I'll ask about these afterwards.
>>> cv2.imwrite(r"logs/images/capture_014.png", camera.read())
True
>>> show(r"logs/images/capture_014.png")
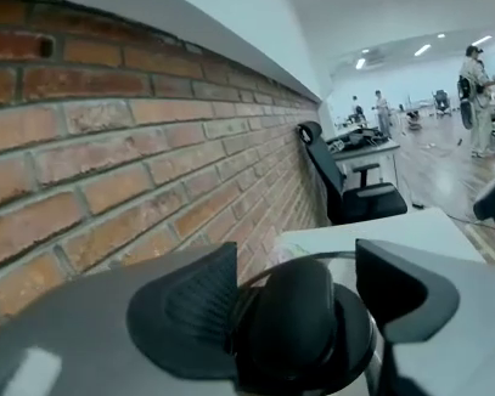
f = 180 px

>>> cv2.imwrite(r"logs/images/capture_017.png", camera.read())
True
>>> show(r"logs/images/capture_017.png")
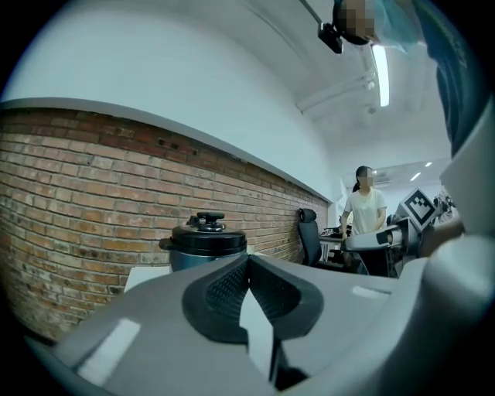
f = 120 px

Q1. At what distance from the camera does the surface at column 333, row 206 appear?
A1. 2413 mm.

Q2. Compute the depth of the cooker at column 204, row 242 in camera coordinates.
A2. 265 mm.

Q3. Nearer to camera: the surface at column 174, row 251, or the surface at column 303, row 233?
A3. The surface at column 174, row 251.

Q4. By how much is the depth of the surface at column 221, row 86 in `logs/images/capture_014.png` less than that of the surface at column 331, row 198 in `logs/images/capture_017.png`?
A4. 1760 mm.

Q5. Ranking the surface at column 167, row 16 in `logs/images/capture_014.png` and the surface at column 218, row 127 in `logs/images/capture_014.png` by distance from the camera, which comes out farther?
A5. The surface at column 218, row 127 in `logs/images/capture_014.png`.

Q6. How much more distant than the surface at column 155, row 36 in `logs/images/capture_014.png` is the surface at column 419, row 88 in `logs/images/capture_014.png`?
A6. 2700 mm.

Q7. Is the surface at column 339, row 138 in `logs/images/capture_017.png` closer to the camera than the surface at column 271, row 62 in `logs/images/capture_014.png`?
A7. No.

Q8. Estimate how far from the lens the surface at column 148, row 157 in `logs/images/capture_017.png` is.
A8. 453 mm.

